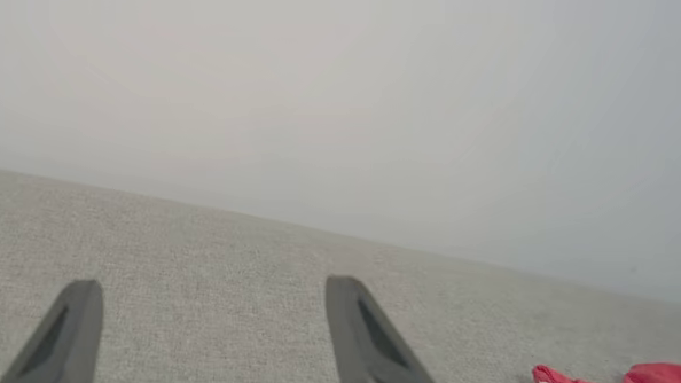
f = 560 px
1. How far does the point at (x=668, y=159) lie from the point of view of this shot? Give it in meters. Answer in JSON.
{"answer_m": 0.732}
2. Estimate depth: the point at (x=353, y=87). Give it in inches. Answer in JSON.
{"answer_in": 23.2}
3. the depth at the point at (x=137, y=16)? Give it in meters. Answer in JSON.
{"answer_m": 0.502}
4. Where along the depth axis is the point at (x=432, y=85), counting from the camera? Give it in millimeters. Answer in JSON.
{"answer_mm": 611}
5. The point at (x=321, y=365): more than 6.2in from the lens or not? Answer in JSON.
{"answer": true}
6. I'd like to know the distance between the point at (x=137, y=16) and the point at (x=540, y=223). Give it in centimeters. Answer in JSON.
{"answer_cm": 52.1}
